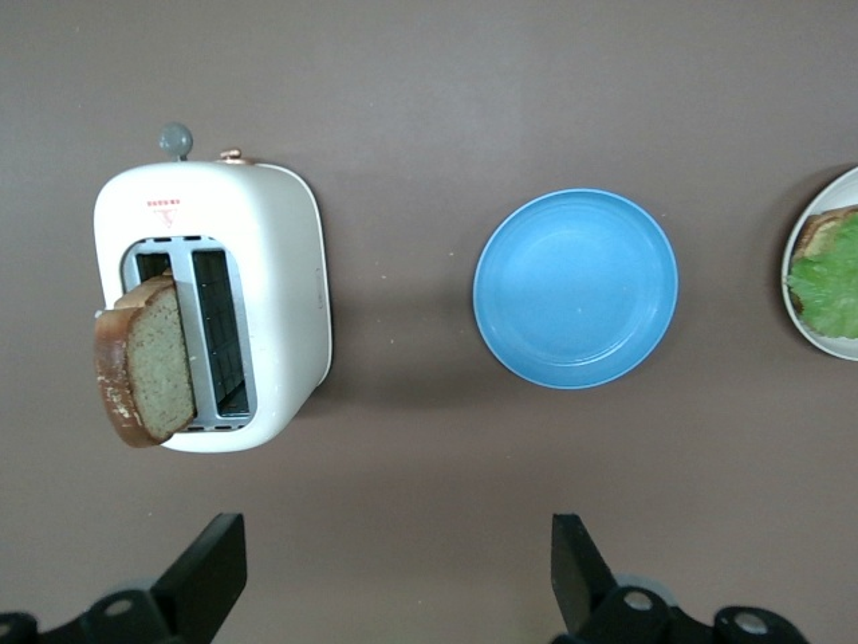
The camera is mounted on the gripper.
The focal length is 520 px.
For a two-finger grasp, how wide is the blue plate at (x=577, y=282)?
Around 19.9 cm, I'd say.
